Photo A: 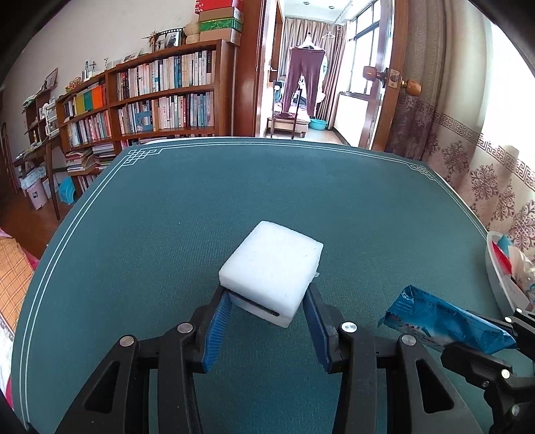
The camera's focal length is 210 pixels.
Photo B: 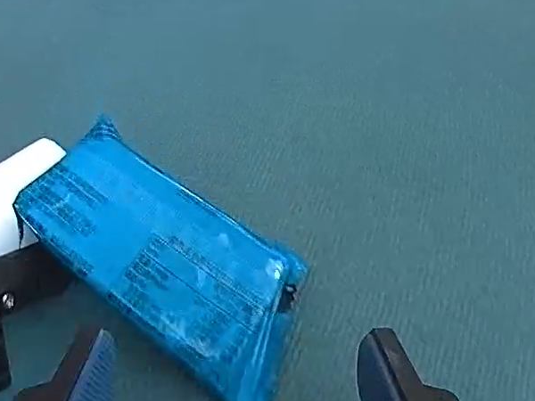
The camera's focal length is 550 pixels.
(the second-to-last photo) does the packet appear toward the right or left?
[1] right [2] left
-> [1] right
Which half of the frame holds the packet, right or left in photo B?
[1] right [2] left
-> [2] left
